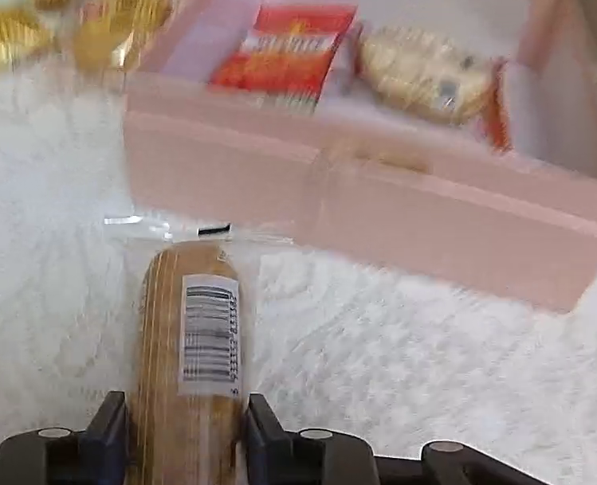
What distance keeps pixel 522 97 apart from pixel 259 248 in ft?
0.66

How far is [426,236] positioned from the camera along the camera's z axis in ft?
0.75

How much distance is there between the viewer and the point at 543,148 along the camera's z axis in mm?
305

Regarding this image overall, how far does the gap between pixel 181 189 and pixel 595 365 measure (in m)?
0.19

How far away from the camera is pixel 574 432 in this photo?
199 mm

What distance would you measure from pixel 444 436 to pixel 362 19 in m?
0.28

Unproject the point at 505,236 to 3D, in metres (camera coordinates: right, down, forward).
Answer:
(0.080, -0.003, 0.219)

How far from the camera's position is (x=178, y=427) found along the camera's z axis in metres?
0.11

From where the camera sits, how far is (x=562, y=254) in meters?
0.22

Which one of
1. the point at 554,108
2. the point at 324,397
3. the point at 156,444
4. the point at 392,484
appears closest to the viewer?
the point at 392,484

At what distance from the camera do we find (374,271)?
243 mm

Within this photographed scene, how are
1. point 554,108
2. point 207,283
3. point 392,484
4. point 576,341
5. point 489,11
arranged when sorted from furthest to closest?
1. point 489,11
2. point 554,108
3. point 576,341
4. point 207,283
5. point 392,484

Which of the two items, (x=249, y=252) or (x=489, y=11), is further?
(x=489, y=11)

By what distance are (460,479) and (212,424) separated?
53 millimetres

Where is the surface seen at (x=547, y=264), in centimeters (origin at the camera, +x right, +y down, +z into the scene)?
(10.0, 0.8, 22.3)

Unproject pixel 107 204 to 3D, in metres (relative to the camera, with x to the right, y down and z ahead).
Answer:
(-0.085, -0.018, 0.256)

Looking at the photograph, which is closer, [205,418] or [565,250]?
[205,418]

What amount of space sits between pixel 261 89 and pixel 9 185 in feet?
0.44

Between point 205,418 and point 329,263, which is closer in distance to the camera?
point 205,418

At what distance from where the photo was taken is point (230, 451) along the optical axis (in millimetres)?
113

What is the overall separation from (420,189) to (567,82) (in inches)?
5.81

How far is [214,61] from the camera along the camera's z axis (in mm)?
307

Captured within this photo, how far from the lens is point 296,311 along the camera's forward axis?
226mm
